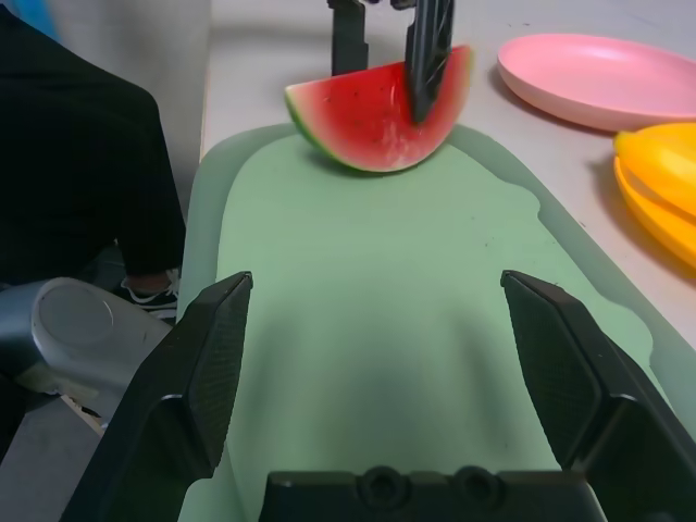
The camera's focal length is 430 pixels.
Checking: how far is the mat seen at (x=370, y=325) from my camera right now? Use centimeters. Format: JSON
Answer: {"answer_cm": 18.6}
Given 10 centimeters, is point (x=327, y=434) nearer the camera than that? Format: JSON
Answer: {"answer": false}
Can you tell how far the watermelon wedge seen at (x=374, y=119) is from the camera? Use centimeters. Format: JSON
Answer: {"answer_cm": 25.1}
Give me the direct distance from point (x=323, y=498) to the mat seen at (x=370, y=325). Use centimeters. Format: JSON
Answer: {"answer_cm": 12.7}
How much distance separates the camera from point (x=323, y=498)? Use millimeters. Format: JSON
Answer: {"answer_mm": 60}
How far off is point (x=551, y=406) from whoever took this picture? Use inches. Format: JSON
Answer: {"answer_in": 3.8}
